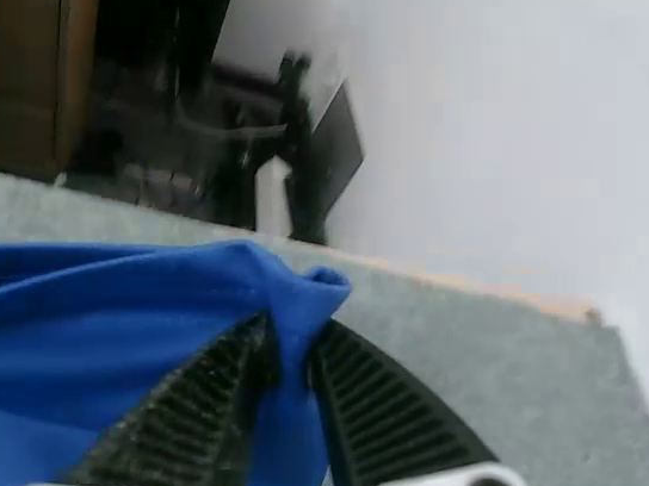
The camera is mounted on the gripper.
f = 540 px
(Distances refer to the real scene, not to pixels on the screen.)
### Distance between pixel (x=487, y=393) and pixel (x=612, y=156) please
My estimate is 29.2 centimetres.

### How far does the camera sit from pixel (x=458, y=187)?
Estimated at 76.8 centimetres.

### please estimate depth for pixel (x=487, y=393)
It's 41.1 centimetres away.

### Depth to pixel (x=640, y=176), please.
Its depth is about 51.3 centimetres.

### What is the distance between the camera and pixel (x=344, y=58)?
I'd estimate 125.3 centimetres.

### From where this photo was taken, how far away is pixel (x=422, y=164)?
I'd say 86.7 centimetres.

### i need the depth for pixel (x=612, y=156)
Estimated at 54.6 centimetres.

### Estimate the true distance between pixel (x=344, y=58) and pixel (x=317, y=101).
Straight line: 14.7 centimetres.

